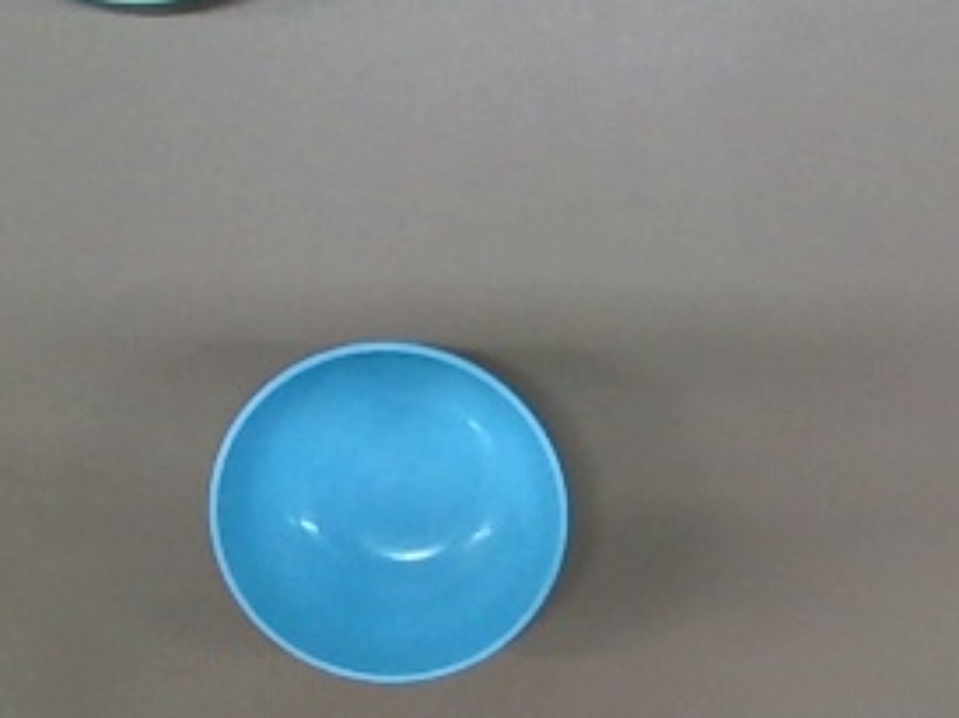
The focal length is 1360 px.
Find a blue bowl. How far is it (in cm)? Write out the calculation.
Pixel: (390, 492)
Edge pixels: (211, 513), (565, 513)
Apparent size = 565 - 211 = 354 px
True size ≈ 13.4 cm
Depth = focal length * true size / apparent size = 1360 * 13.4 / 354 = 51.5 cm
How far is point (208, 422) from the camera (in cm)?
55.2
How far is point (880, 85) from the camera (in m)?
0.535
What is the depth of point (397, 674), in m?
0.528
